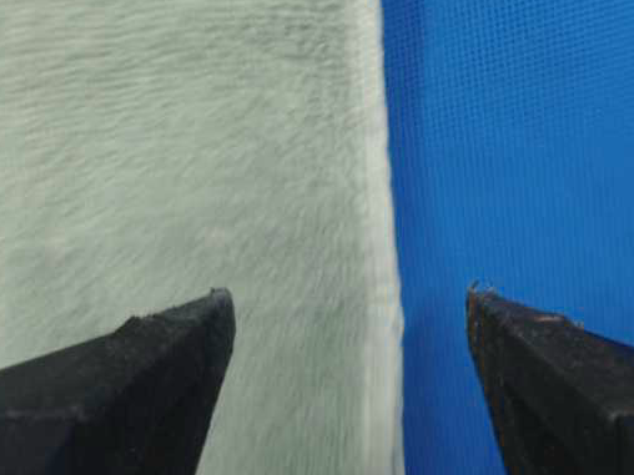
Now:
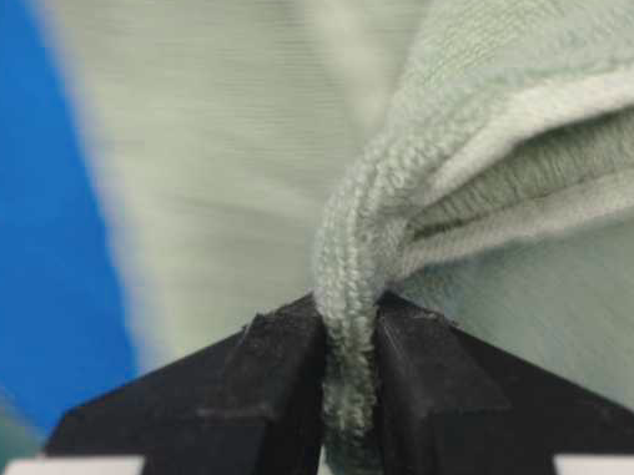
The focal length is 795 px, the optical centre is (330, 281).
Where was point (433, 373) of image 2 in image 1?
on the gripper
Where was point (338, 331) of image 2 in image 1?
moved
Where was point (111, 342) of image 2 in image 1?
out of view
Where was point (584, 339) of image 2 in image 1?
out of view
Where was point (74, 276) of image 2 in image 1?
out of view
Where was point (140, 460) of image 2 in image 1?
on the gripper
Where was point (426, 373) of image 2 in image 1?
on the gripper
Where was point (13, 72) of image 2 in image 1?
out of view
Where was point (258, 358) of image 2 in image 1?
on the gripper
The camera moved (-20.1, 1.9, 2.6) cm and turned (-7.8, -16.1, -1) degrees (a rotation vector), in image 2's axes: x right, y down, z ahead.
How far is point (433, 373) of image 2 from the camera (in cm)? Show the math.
Match in image 1: it moves with the camera, so can't triangulate
Depth ≈ 10.8 cm
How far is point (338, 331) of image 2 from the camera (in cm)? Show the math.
Match in image 1: it moved, so can't triangulate
Depth ≈ 13.4 cm
